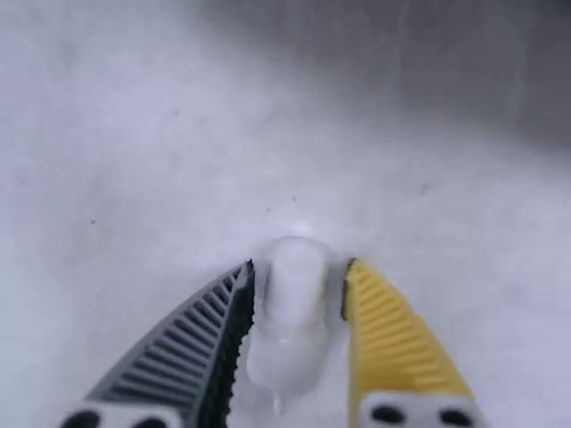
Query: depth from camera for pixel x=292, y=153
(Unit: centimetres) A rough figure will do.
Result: 13 cm.
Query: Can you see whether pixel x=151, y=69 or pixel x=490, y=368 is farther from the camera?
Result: Pixel x=490, y=368.
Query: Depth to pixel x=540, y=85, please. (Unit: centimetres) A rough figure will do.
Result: 11 cm.
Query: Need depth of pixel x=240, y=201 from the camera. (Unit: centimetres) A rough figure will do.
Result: 13 cm.
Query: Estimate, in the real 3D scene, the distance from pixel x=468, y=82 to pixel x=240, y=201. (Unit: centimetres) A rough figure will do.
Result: 8 cm.
